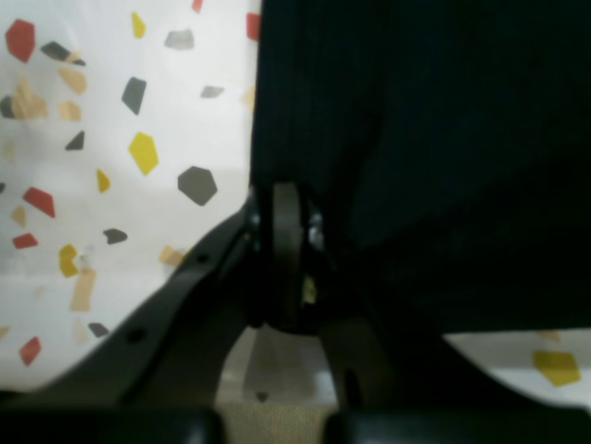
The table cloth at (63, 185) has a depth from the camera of 12.6 cm.
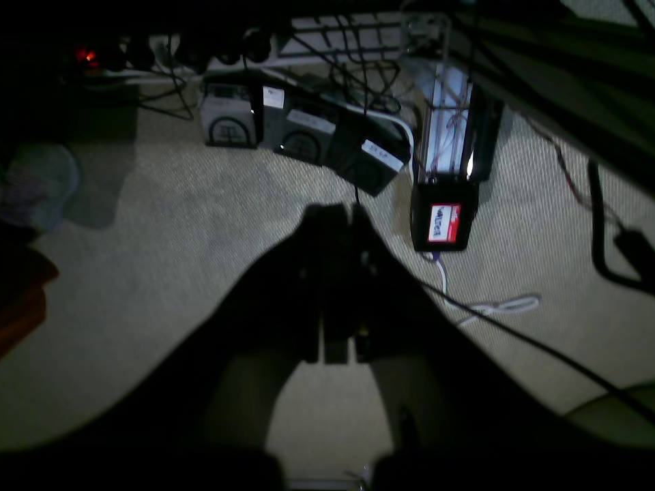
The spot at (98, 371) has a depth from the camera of 85.5 cm.
